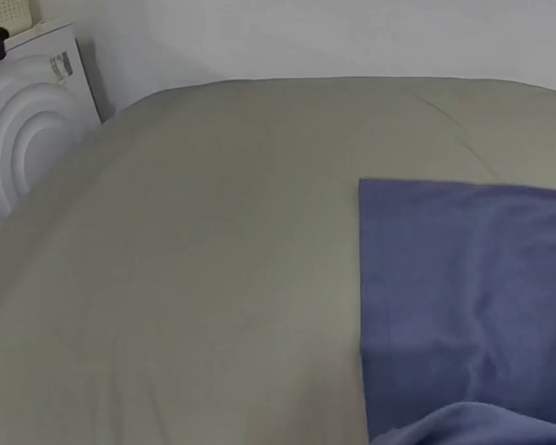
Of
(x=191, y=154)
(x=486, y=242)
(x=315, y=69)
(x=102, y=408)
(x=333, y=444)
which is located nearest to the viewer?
(x=333, y=444)

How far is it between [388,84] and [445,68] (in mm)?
274

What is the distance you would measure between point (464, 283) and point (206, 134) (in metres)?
0.51

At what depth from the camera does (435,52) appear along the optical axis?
0.91 m

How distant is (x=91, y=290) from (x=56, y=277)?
0.08 meters

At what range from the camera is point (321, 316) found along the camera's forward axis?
268mm

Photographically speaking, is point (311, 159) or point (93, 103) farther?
point (93, 103)

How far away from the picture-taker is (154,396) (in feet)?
0.80

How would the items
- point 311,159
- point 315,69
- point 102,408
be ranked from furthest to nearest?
point 315,69 > point 311,159 > point 102,408

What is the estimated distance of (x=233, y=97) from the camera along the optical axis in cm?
83.7

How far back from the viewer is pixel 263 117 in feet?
2.21

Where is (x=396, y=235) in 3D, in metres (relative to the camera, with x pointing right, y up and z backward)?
(0.108, -0.010, -0.329)

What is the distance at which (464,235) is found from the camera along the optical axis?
314mm

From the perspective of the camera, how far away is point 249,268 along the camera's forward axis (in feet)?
1.09

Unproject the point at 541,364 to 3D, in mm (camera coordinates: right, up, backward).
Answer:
(178, -90, -191)

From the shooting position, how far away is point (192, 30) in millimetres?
1025

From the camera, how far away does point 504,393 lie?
7.18 inches

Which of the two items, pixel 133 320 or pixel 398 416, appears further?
pixel 133 320

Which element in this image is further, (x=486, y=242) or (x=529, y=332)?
(x=486, y=242)

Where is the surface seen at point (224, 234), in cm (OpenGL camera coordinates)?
(-5.5, -1.1, -38.2)

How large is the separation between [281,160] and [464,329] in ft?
1.11

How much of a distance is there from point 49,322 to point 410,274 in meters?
0.36

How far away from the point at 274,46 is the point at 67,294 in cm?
87.8
